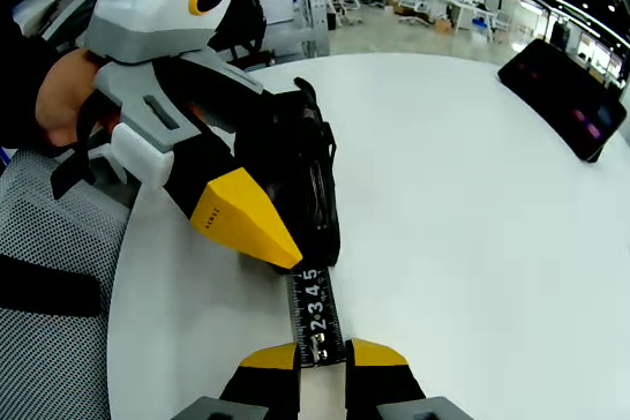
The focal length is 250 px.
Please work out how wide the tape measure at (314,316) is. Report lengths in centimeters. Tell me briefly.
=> To grasp the tape measure at (314,316), the gripper must open about 2.2 centimeters.
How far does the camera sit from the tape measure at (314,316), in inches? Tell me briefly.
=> The camera sees the tape measure at (314,316) at a depth of 4.4 inches.
